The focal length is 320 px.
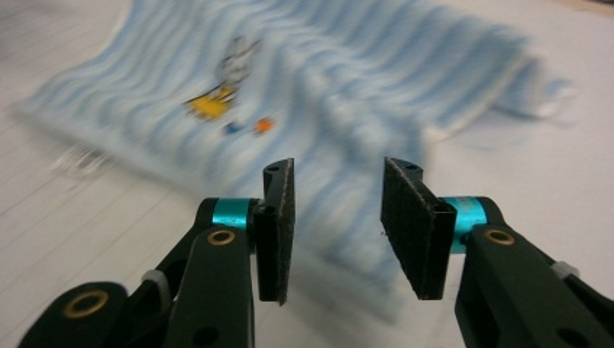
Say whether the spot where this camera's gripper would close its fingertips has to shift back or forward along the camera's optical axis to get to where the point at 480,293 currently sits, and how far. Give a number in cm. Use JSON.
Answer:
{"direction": "back", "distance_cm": 4.5}

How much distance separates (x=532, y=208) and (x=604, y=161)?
0.058 meters

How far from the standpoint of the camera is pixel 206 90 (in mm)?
207

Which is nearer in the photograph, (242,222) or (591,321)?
(591,321)

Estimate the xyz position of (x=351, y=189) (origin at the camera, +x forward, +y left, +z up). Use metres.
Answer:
(0.162, -0.023, -0.008)

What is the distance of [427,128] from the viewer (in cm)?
18.6

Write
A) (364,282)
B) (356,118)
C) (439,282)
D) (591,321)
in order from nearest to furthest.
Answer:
(591,321), (439,282), (364,282), (356,118)

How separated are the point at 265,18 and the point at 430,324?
0.806ft

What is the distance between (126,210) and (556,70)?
285 mm

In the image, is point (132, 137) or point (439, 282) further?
point (132, 137)

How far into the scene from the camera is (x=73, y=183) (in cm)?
16.5

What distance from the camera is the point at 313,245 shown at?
14.5 centimetres

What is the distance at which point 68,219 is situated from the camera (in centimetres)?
15.3

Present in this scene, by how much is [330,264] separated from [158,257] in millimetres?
78

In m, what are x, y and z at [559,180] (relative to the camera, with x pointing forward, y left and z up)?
(0.164, -0.133, -0.004)

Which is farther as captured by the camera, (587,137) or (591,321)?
(587,137)

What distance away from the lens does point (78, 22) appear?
25.8 centimetres

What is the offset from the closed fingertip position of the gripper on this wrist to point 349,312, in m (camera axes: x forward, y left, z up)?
(0.015, -0.009, -0.050)

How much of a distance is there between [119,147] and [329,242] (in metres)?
0.132

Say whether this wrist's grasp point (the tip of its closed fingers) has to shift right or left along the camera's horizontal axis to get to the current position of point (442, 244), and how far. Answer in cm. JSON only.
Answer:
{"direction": "right", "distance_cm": 2.3}

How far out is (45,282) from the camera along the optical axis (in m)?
0.136

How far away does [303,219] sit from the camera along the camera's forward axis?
152mm

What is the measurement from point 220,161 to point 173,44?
0.125 metres

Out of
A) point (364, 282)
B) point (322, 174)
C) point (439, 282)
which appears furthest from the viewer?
point (322, 174)

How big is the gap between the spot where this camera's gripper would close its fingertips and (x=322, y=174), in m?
0.055

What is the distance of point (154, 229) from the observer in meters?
0.150

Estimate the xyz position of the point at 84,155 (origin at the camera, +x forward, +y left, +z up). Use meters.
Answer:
(0.176, 0.125, 0.010)
